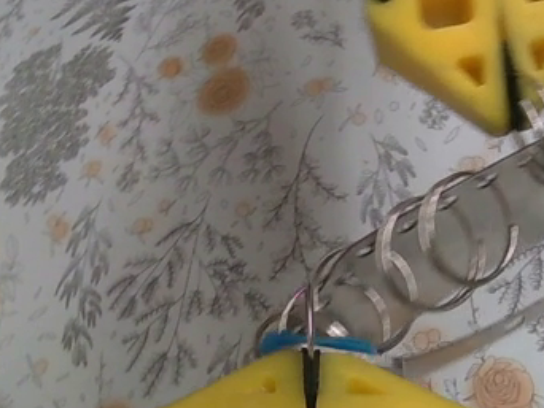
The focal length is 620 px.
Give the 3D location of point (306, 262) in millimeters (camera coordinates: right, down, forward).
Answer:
(19, 32, 344)

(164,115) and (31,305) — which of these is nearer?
(31,305)

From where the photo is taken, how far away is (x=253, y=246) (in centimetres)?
36.0

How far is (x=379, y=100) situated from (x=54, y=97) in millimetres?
259

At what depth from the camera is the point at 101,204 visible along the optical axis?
1.364 feet

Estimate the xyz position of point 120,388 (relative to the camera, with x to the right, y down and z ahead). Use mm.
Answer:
(-82, 100, 348)

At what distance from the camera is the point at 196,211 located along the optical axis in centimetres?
38.5

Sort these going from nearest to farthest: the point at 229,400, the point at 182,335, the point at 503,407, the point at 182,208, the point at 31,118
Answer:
1. the point at 229,400
2. the point at 503,407
3. the point at 182,335
4. the point at 182,208
5. the point at 31,118

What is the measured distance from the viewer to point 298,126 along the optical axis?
39.0cm

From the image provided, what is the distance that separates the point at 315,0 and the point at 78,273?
0.808ft

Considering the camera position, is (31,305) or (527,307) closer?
(527,307)

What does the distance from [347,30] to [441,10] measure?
0.981 ft

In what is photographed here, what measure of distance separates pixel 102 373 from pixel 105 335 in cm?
2.2

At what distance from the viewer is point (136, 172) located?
0.418m

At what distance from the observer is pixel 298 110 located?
15.55 inches

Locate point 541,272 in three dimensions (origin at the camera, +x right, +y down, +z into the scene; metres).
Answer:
(0.131, 0.033, 0.298)

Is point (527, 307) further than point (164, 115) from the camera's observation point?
No

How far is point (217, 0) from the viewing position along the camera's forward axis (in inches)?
18.61

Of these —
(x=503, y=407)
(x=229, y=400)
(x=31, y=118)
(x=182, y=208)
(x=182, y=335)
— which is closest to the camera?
(x=229, y=400)

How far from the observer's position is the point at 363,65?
394 millimetres

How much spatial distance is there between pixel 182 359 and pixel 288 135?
5.78 inches

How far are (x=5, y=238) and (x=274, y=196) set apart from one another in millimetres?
194

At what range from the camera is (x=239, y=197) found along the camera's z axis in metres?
0.379
